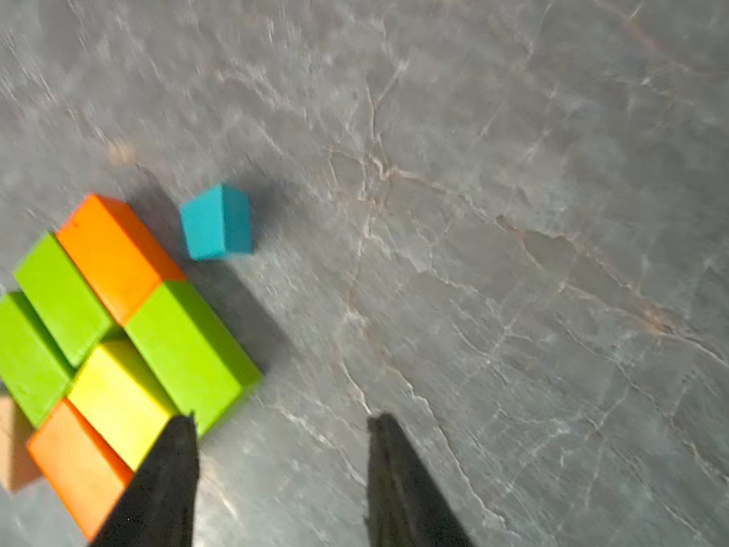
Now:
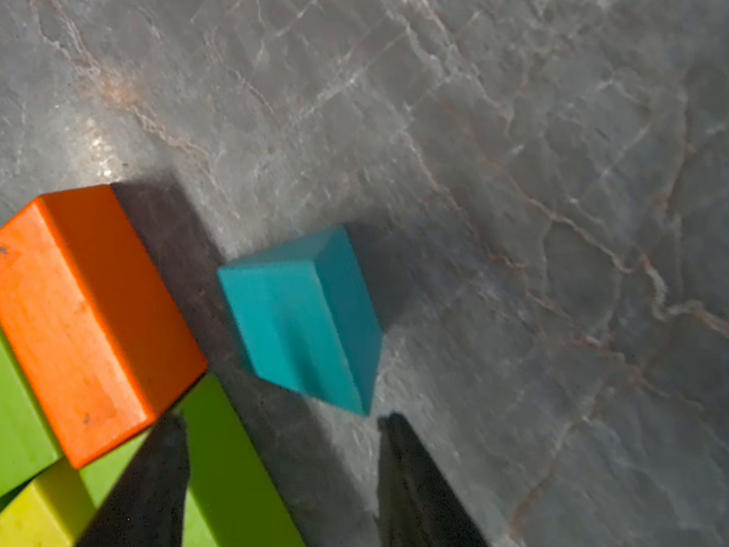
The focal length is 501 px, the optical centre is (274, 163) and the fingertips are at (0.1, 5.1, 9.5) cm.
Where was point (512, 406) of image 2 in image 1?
[335, 242]
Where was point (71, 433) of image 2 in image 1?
[117, 306]
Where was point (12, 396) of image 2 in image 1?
[82, 299]
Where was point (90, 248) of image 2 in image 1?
[119, 217]
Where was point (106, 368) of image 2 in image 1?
[133, 263]
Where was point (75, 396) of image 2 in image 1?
[117, 284]
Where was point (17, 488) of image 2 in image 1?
[88, 352]
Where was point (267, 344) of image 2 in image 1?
[207, 227]
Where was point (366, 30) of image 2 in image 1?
[240, 96]
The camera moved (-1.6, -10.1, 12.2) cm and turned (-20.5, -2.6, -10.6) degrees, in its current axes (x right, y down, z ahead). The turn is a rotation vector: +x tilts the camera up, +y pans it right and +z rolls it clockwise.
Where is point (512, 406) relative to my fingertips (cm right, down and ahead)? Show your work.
Same point in image 1: (335, 242)
Lens distortion: small
Corrected for the turn = (335, 242) rotated by (20.5, 2.6, 10.6) degrees = (360, 74)
Shift in y = 74 − 406 = -332 px
Pixels from centre = 74 − 163 = -89 px
Depth = (focal length × move down − pixels from centre × move ahead) ÷ shift = (501 × (-10.1) − (-89) × 12.2) ÷ (-332) = (-5060.1 − (-1085.8)) ÷ (-332) = -3974.3 ÷ (-332) = 12.0 cm
Right of the camera ≈ 5.7 cm
Down from the camera ≈ 5.4 cm
Offset = (right, down, depth) − fingertips = (5.7, 5.4, 12.0) − (0.1, 5.1, 9.5) = (5.6, 0.3, 2.5) cm
If I closed now, would that point be between the fingertips? no
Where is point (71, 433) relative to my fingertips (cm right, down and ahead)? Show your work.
Same point in image 1: (117, 306)
Lens distortion: small
Corrected for the turn = (117, 306) rotated by (20.5, 2.6, 10.6) degrees = (139, 95)
Shift in y = 95 − 433 = -338 px
Pixels from centre = 95 − 163 = -68 px
Depth = (focal length × move down − pixels from centre × move ahead) ÷ shift = (501 × (-10.1) − (-68) × 12.2) ÷ (-338) = (-5060.1 − (-829.6)) ÷ (-338) = -4230.5 ÷ (-338) = 12.5 cm
Right of the camera ≈ -5.1 cm
Down from the camera ≈ 6.3 cm
Offset = (right, down, depth) − fingertips = (-5.1, 6.3, 12.5) − (0.1, 5.1, 9.5) = (-5.2, 1.2, 3.0) cm
If I closed now, would that point be between the fingertips? no
